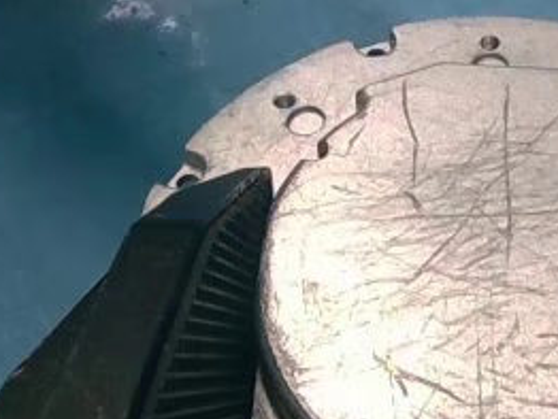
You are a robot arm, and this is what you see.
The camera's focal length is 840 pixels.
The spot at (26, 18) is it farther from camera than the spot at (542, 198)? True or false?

True.

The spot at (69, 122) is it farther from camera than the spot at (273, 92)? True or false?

True.

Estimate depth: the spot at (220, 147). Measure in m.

0.110m.

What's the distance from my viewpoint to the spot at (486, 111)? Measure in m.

0.104m.

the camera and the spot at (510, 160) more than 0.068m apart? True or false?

True.

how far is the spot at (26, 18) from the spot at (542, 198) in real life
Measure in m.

0.144m.

